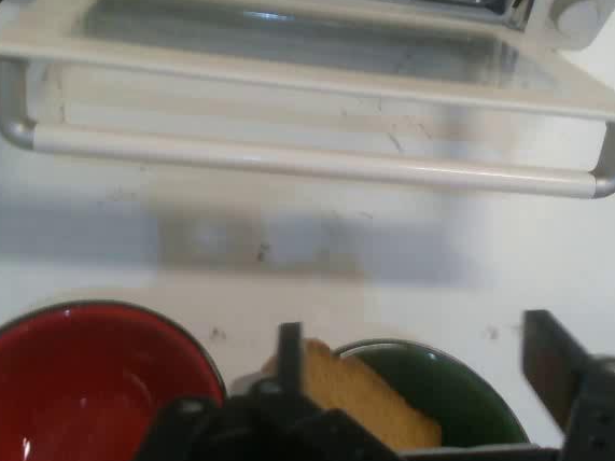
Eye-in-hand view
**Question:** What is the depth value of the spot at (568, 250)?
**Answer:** 521 mm

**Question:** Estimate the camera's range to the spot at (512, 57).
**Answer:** 574 mm

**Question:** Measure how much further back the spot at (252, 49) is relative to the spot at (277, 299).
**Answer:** 116 mm

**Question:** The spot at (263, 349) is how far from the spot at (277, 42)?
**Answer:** 280 mm

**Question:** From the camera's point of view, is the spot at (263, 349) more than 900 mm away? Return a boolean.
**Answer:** False

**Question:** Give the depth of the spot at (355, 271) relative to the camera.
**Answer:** 482 mm

